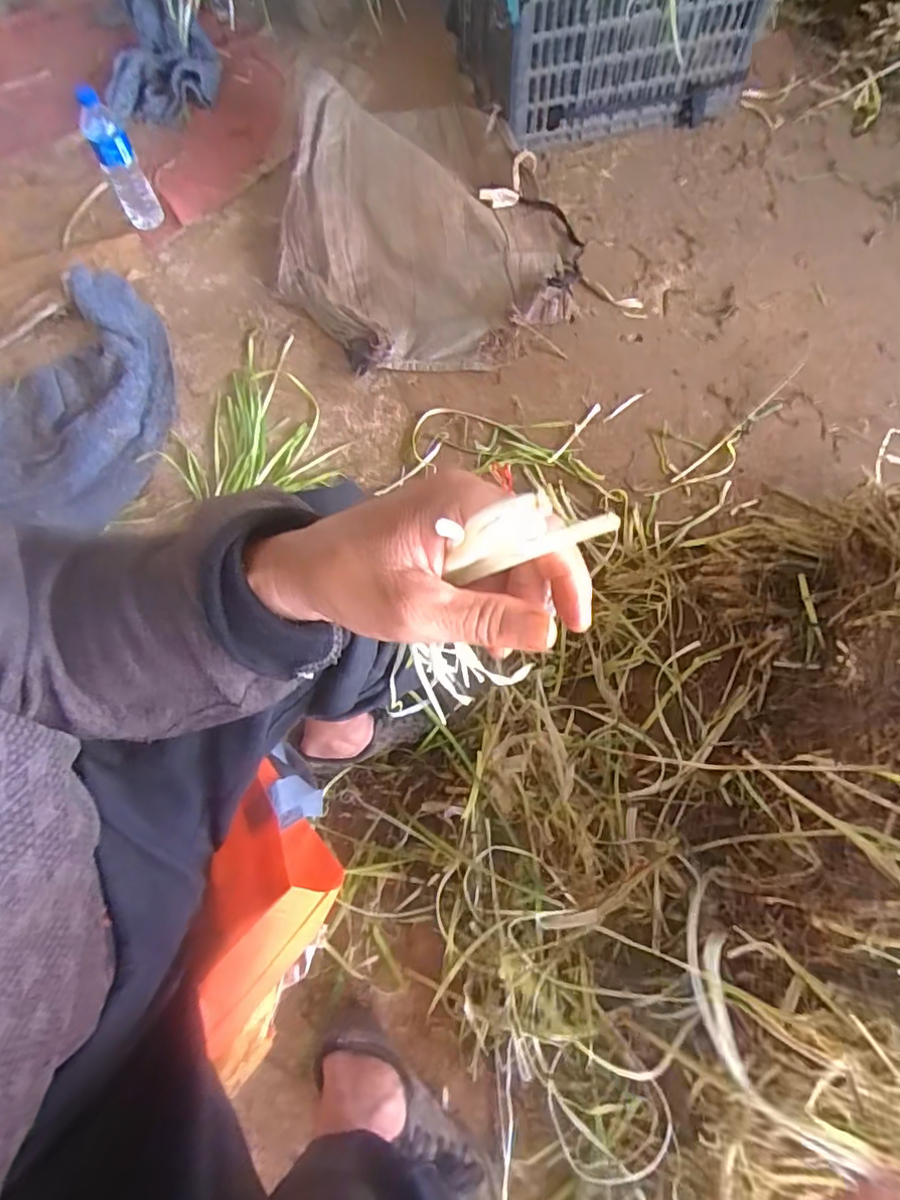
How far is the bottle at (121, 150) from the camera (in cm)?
99.2
